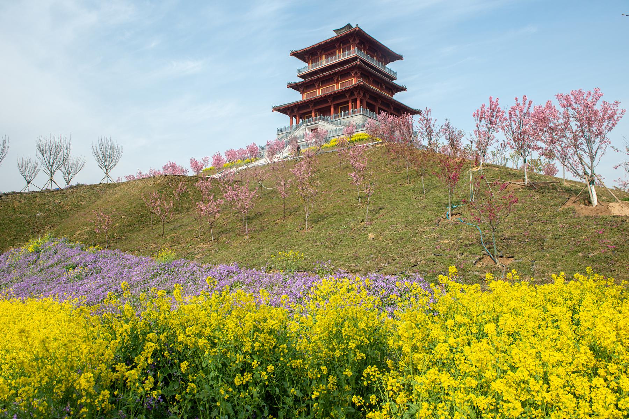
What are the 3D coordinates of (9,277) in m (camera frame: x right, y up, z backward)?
(-12.66, -2.83, -13.90)

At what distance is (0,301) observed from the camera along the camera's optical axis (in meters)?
8.48

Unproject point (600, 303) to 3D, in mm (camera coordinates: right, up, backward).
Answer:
(4616, -1514, -5406)

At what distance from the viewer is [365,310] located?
188 inches

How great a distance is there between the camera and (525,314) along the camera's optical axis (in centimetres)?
448

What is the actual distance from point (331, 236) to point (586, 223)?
8256 millimetres

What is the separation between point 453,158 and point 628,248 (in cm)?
903

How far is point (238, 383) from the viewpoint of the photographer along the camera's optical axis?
3303mm

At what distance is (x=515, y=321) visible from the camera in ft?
13.4

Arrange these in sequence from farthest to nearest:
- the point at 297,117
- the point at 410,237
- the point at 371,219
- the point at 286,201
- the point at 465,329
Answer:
the point at 297,117
the point at 286,201
the point at 371,219
the point at 410,237
the point at 465,329

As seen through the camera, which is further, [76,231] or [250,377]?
[76,231]

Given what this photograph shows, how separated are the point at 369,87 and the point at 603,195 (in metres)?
32.2

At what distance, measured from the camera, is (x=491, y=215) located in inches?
367

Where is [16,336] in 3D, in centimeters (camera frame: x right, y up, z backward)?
(-351, -150, -396)

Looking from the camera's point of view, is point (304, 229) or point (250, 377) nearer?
point (250, 377)

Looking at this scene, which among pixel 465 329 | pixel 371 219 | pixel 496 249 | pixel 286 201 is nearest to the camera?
pixel 465 329

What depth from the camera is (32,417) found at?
2.90 meters

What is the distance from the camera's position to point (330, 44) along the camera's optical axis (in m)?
47.3

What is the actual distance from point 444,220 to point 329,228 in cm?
471

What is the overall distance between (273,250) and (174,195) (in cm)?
1345

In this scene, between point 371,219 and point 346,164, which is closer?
point 371,219

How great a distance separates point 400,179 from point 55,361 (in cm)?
1762

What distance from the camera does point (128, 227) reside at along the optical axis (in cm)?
2067
